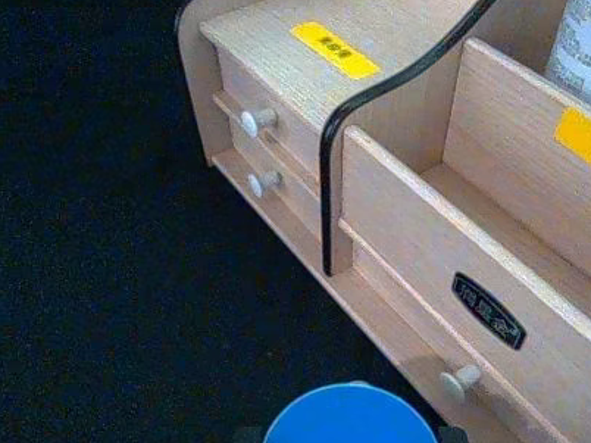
Prompt: Let me check the distance from the tiered storage box near 562,340 to the spot at pixel 318,367. (in meters) Tell me briefly.
Response: About 0.113 m, straight-line.

Prompt: Depth-wise, how much farther is the spot at pixel 293,239 than the tiered storage box near 562,340 in meters? Tell me briefly.
Response: 0.132 m.

Prompt: Which of these is closer to the viewer: the spot at pixel 318,367 or the spot at pixel 194,195? Tell me briefly.
Response: The spot at pixel 318,367, by the look of it.

Prompt: Between the spot at pixel 300,273 and the spot at pixel 194,195, how far is it in meters? Answer in a sentence.
Response: I'd say 0.079 m.

Prompt: From this vantage point, how far off is the spot at pixel 544,312 in meters? Tell me briefly.
Response: Estimated at 0.158 m.

Prompt: Camera distance of the spot at pixel 240,274 in meters? Tell me briefly.
Response: Depth: 0.279 m.

